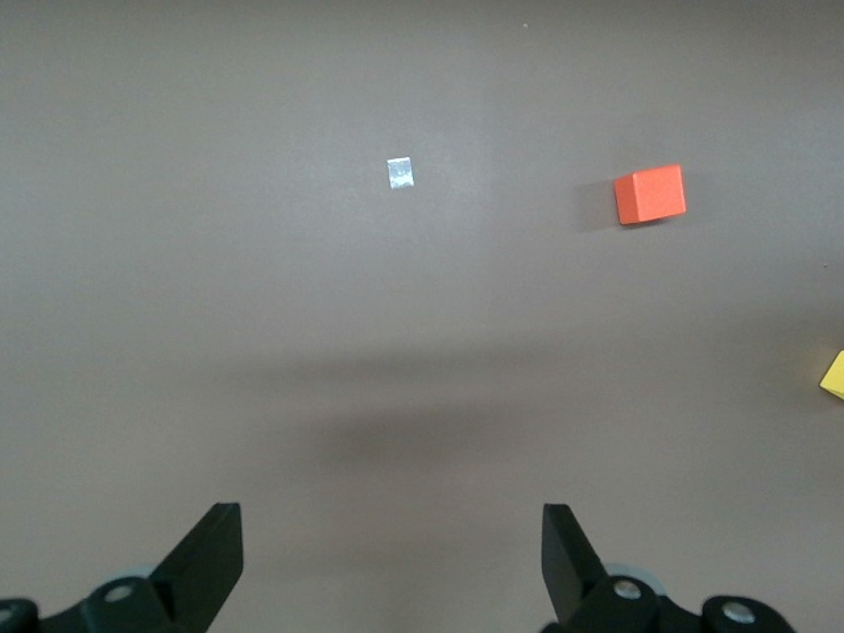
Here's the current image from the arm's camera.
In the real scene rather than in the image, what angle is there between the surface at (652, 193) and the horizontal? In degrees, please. 3 degrees
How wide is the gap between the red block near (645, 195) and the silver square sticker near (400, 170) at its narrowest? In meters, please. 0.213 metres
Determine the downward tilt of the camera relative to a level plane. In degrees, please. 83 degrees
